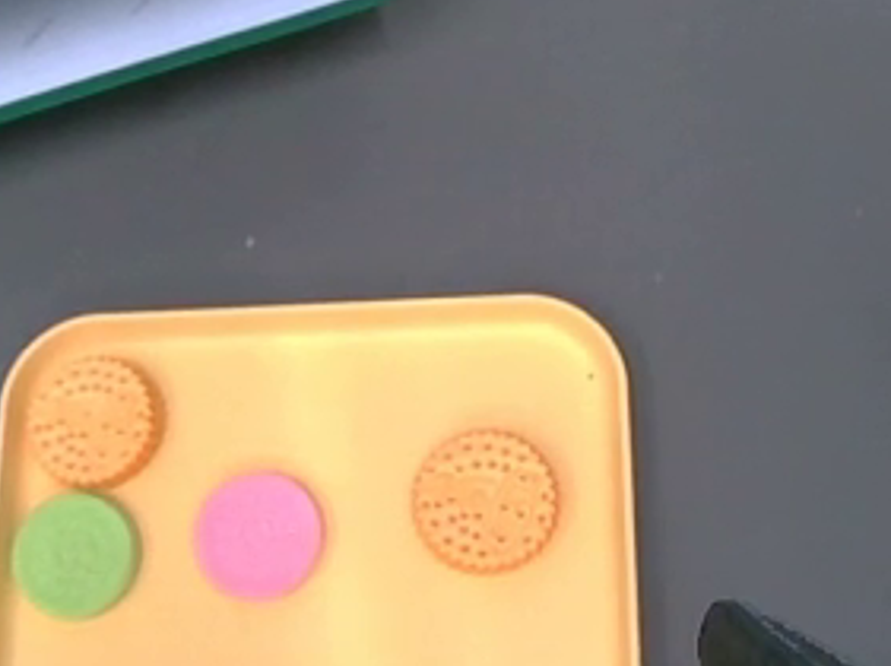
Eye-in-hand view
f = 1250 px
Working left-to-right across the frame, which of the pink round at (264, 521) and the green round at (80, 543) gets handled last, the green round at (80, 543) or the pink round at (264, 521)? the pink round
From the camera's viewpoint, should the pink round at (264, 521) be moved left or right to close the sideways gap to the green round at (80, 543)? left
